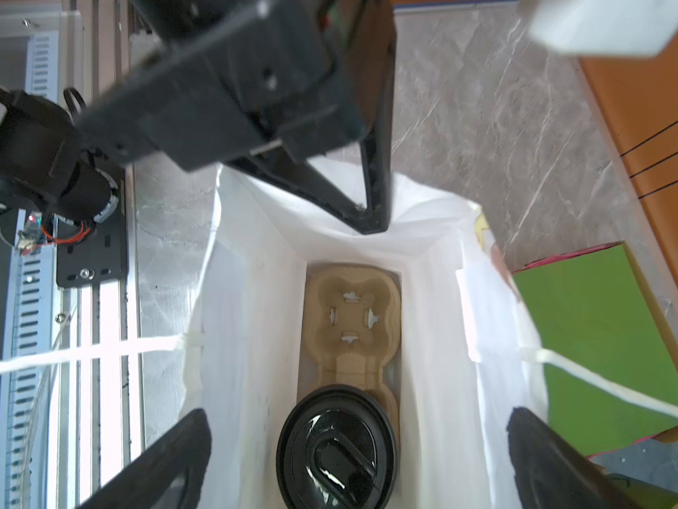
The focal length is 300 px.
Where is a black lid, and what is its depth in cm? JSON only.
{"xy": [337, 464], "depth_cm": 22.1}
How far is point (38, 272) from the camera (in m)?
0.352
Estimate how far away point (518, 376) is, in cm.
12.1
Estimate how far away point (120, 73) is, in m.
0.431
